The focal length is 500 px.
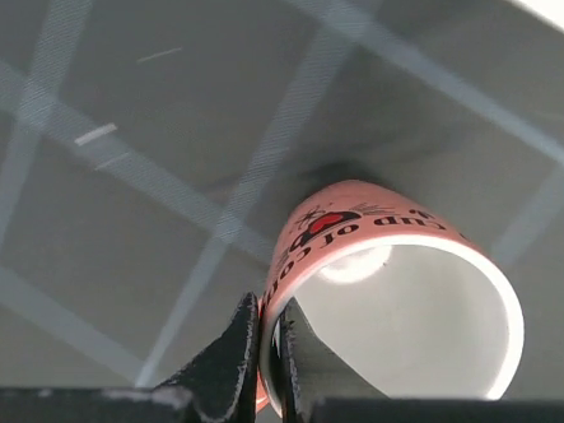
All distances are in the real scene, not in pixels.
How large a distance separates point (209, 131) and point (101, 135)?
0.056 meters

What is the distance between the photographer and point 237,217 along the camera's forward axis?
23.9 cm

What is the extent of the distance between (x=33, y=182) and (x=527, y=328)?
0.253 metres

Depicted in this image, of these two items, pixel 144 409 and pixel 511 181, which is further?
pixel 511 181

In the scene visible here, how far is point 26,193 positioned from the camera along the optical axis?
26.2 centimetres

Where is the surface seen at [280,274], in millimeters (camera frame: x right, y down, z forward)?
(0, 17, 134)

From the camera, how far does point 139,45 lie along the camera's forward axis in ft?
0.748

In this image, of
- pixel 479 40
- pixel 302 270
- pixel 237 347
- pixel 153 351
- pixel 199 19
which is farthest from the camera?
pixel 153 351

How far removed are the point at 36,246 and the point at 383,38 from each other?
0.206m

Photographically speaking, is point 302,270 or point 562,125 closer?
point 302,270

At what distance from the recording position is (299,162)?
8.87 inches

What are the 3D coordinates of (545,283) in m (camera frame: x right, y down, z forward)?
(0.115, 0.031, 0.215)

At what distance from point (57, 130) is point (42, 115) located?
0.035 ft

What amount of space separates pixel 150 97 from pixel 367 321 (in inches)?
5.51

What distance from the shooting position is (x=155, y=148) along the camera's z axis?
239 millimetres

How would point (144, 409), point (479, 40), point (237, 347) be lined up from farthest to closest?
point (479, 40), point (237, 347), point (144, 409)

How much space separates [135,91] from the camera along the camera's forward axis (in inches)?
9.21

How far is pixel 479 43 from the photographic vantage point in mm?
198

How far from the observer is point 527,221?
0.211 metres

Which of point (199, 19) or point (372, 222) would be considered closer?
point (372, 222)

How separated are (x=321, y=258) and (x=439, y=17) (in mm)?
129

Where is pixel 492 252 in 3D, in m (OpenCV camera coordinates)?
(0.092, 0.018, 0.217)

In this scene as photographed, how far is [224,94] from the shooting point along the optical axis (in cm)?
22.5
